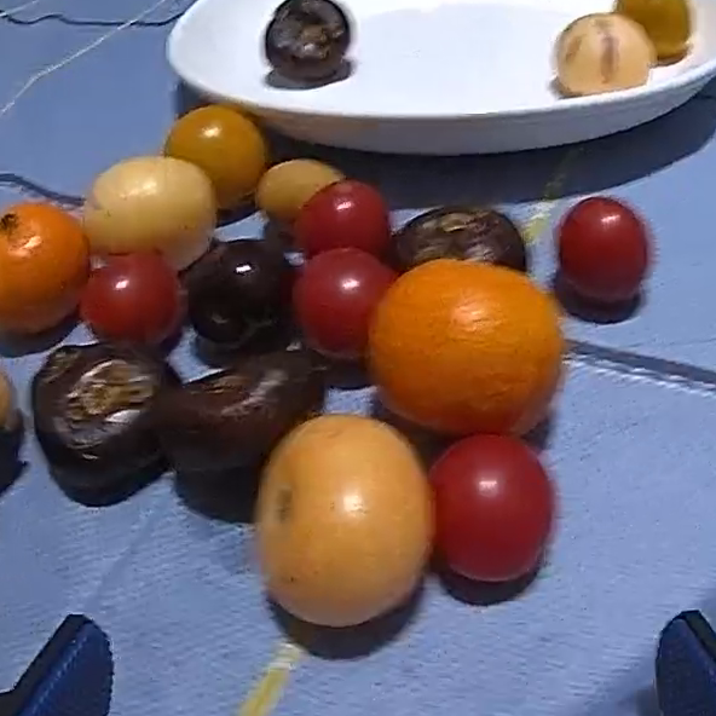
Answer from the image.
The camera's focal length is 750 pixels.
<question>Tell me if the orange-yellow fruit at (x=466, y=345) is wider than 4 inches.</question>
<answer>no</answer>
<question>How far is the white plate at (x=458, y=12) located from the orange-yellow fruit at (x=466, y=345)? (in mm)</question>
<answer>269 millimeters</answer>
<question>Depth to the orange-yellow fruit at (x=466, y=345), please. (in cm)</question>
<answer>15.5 centimeters</answer>
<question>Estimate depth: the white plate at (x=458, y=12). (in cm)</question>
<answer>34.1 centimeters</answer>
